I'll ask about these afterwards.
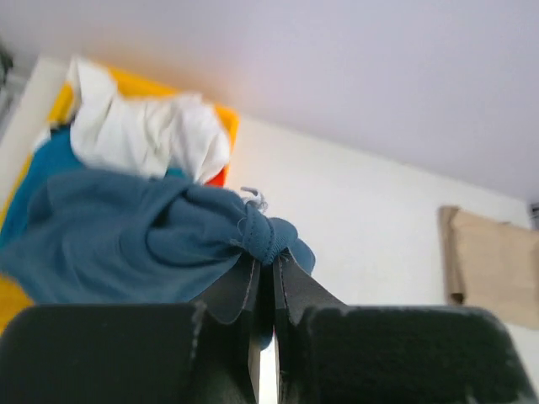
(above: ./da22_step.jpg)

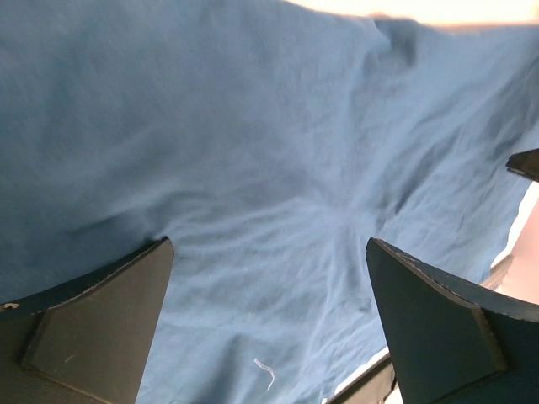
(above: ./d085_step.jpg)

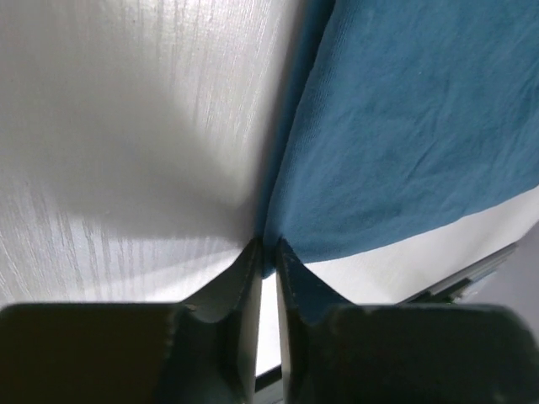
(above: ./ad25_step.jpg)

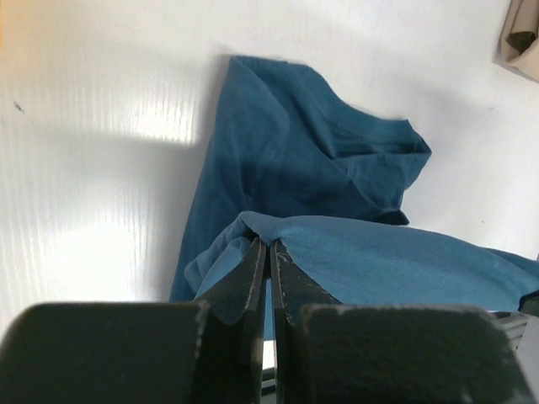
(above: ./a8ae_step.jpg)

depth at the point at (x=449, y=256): 24.1 centimeters
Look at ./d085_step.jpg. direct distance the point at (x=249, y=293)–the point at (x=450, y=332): 13.4 centimeters
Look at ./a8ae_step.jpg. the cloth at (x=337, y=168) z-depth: 33.9 centimeters
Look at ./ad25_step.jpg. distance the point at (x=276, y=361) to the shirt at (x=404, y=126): 23.4 centimeters
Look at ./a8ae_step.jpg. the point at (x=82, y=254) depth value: 26.5 centimeters
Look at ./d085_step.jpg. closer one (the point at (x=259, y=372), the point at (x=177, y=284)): the point at (x=177, y=284)
